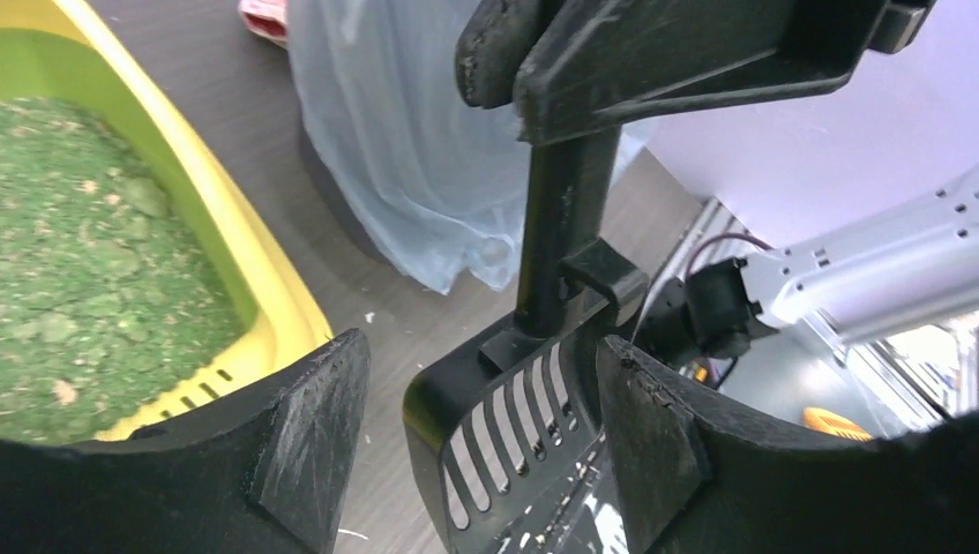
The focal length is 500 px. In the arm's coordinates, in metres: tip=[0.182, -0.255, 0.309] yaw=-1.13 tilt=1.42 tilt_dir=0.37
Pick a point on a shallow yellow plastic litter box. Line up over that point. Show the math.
Shallow yellow plastic litter box: at (66, 62)
Going straight down, the gripper lands at: (481, 339)
Error right in the picture ≈ -0.236 m
Error up in the picture ≈ 0.256 m
Picture right, in the arm's axes = (cos(yaw), sin(yaw)) = (cos(-1.13), sin(-1.13)) = (0.427, -0.904)
Picture up, in the arm's axes = (-sin(yaw), cos(yaw)) = (0.904, 0.427)
Move = error right · picture right + error up · picture up = -0.236 · (0.427, -0.904) + 0.256 · (0.904, 0.427) = (0.131, 0.323) m
Goal = tip + move = (0.182, -0.255) + (0.131, 0.323) = (0.313, 0.068) m
Length of the move = √(0.131² + 0.323²) = 0.349 m
Already lined up (within 0.02 m)? 0.349 ≥ 0.02, so no
